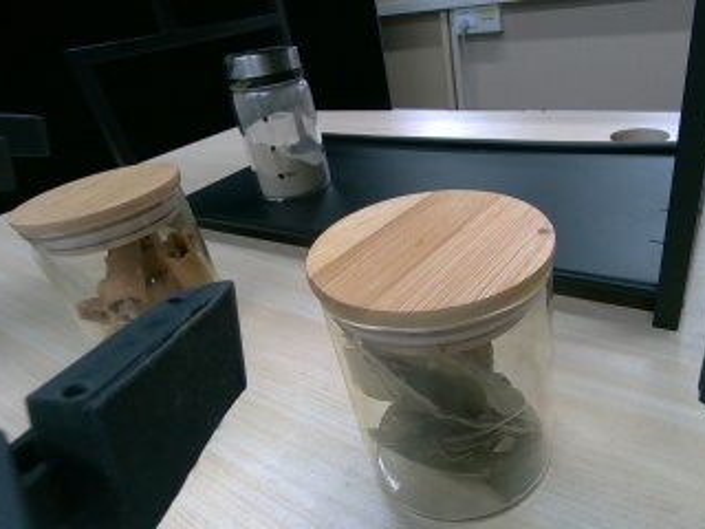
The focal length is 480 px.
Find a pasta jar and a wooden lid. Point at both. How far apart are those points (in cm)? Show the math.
Pasta jar: at (109, 228), depth ≈ 19.3 cm
Wooden lid: at (439, 256), depth ≈ 12.7 cm
Gap in the image plane ≈ 13.2 cm
Depth gap = 19.3 - 12.7 = 6.6 cm
Straight-line distance = √(gap in the image plane² + depth gap²) = √(13.2² + 6.6²) = 14.8 cm
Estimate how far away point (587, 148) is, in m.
0.415
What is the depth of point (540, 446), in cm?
15.3
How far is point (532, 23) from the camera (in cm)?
152.4
